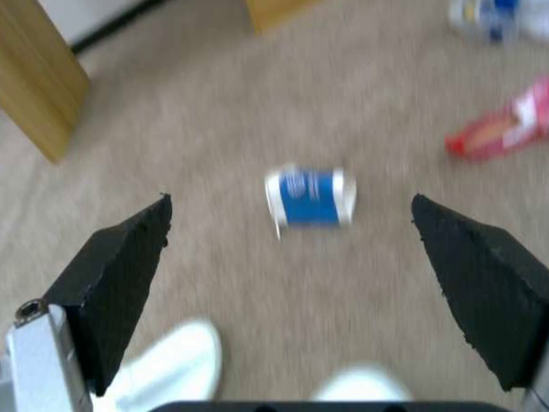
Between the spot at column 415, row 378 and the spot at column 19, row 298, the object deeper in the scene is the spot at column 19, row 298.
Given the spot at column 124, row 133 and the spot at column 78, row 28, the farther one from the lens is the spot at column 78, row 28.
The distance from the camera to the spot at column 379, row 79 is 0.551 metres.
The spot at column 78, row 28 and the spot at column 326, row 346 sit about 1.415 metres from each other.
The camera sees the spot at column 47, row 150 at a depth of 0.822 metres.
